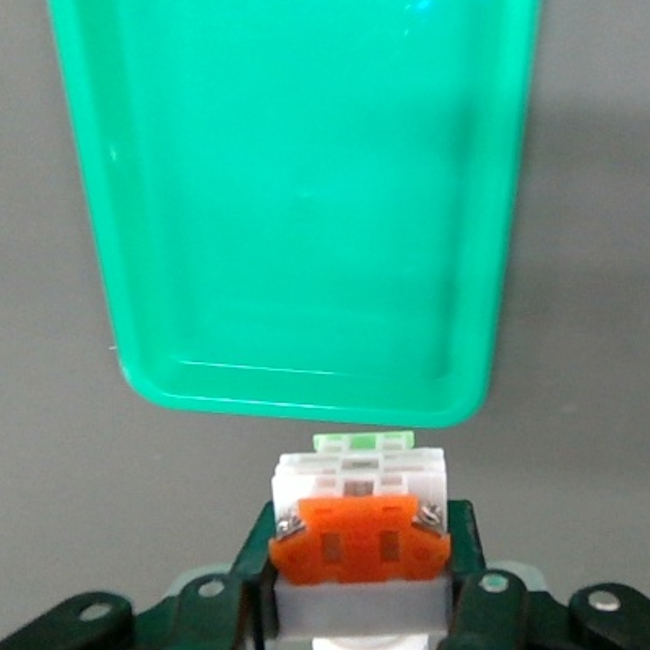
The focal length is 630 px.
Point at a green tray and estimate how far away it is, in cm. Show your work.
Pixel: (298, 99)
Edge pixels: (83, 177), (515, 177)
Size in the image = 515 - 83 = 432 px
True size ≈ 26.5 cm
Distance from the camera = focal length · true size / size in the image = 630 · 26.5 / 432 = 38.6 cm
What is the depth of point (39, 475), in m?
0.555
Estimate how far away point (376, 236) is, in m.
0.429
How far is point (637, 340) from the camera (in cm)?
46.0
